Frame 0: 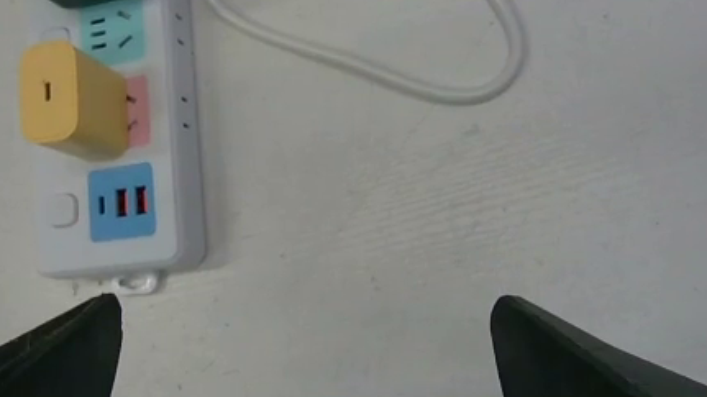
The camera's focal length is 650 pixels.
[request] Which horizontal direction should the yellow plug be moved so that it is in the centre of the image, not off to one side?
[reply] right
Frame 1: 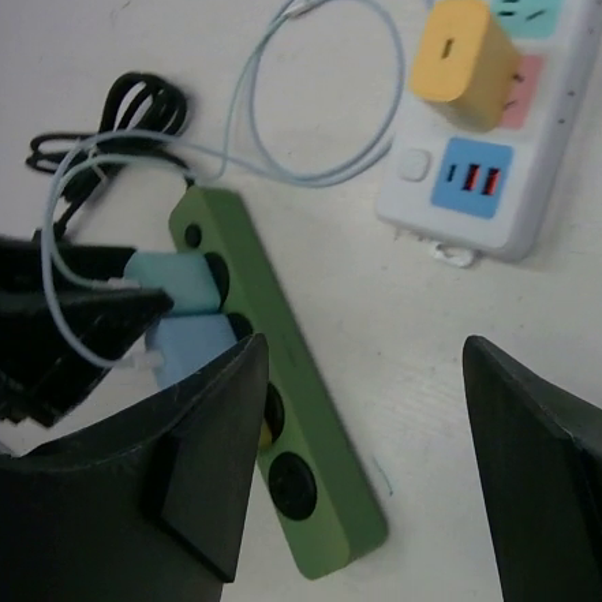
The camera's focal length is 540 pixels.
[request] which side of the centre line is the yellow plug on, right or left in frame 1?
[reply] right
